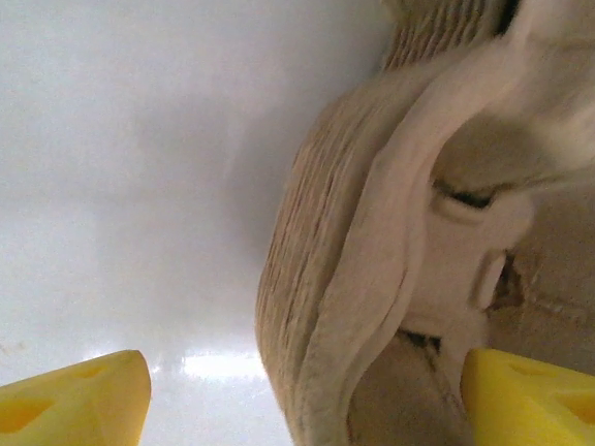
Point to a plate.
I don't see a plate.
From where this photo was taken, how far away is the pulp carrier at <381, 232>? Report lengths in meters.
0.079 meters.
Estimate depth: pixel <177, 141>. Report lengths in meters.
0.136 meters.
